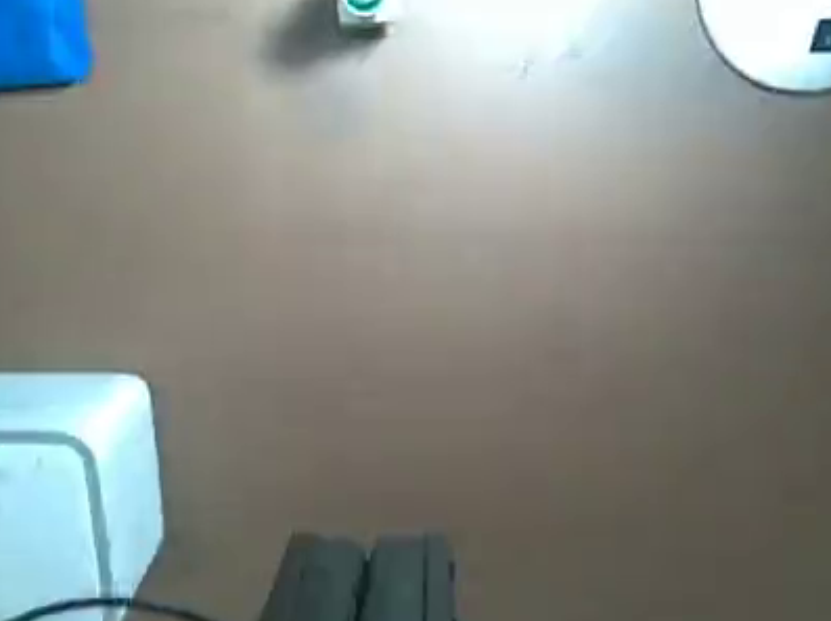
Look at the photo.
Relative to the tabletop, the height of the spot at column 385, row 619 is 44.4 centimeters.
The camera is 54.0 centimeters above the tabletop.
